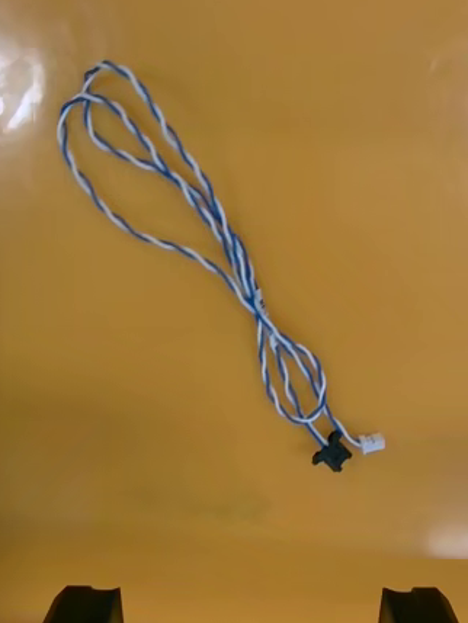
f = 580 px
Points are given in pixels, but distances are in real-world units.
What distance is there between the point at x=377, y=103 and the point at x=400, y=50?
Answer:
about 1.6 centimeters
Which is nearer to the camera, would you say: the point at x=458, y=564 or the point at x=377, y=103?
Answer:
the point at x=377, y=103
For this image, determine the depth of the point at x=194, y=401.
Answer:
about 20.4 centimeters
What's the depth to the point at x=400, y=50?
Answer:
about 16.9 centimeters
